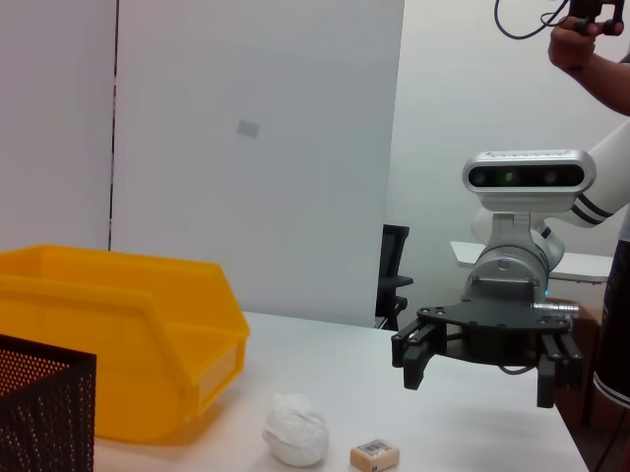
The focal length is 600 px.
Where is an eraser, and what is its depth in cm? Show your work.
Location: (374, 453)
Opposite edges: (350, 455), (399, 455)
Span in pixels = 399 - 350 = 49 px
Physical span ~ 3.7 cm
Distance = focal length * physical span / span in pixels = 600 * 3.7 / 49 = 45.3 cm
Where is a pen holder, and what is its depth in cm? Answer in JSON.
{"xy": [44, 407], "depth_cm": 29.2}
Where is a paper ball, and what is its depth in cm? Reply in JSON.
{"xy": [296, 429], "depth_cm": 45.4}
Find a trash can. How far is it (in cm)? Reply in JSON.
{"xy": [119, 335], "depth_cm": 44.0}
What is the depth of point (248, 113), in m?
0.847
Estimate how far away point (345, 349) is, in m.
0.728
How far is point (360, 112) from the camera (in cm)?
82.4
